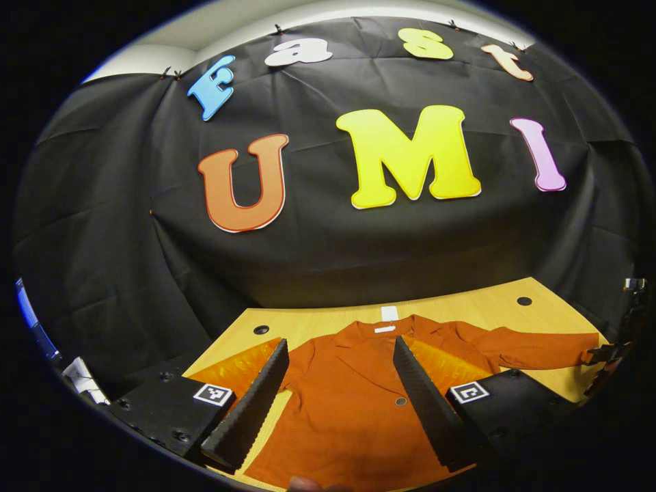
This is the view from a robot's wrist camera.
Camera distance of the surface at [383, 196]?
Approximately 51.0 centimeters

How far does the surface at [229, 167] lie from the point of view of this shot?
Approximately 57.1 centimeters

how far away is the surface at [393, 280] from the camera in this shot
Approximately 59.0 centimeters

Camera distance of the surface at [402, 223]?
Approximately 52.0 centimeters

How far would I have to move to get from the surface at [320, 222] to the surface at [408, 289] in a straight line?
Approximately 33.6 centimeters

